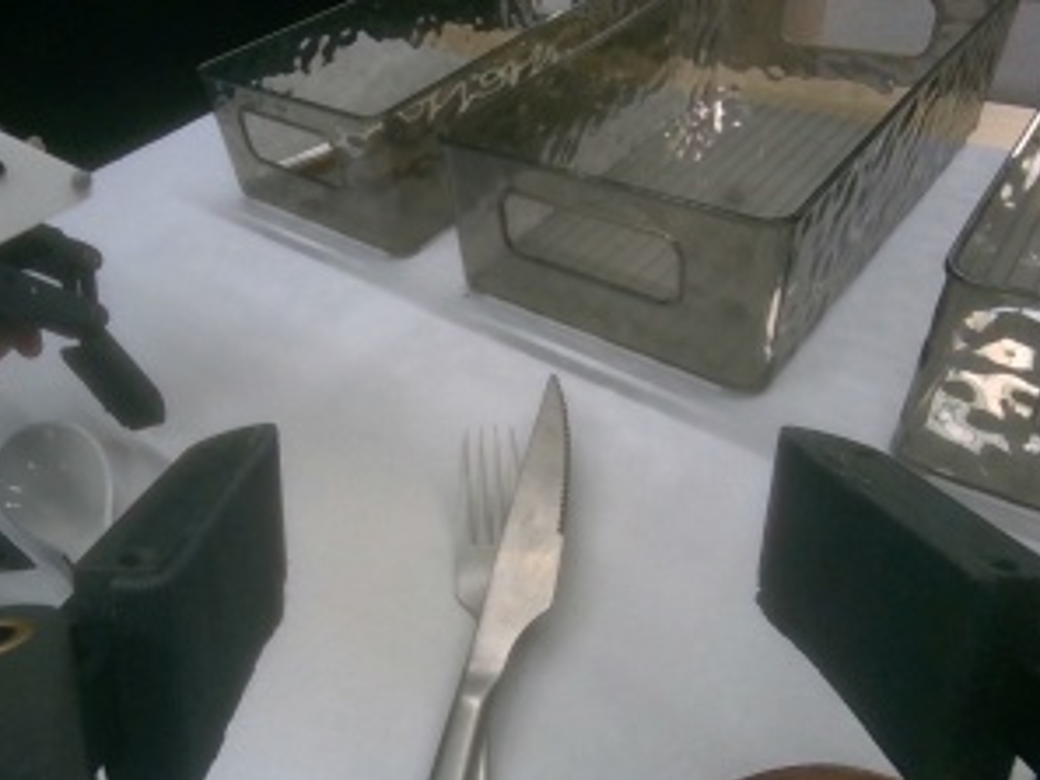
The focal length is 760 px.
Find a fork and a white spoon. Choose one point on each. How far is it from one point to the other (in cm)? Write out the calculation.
Fork: pixel (488, 452), depth: about 29.2 cm
White spoon: pixel (50, 466), depth: about 30.2 cm
Difference across the image: about 17.4 cm
Depth difference = 30.2 - 29.2 = 1.0 cm
Distance = sqrt(difference across the image^2 + depth difference^2) = sqrt(17.4^2 + 1.0^2) = 17.4 cm
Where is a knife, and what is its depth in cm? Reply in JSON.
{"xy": [523, 571], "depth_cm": 23.2}
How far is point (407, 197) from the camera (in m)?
0.378
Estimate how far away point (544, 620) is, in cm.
23.7
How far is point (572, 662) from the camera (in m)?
0.226
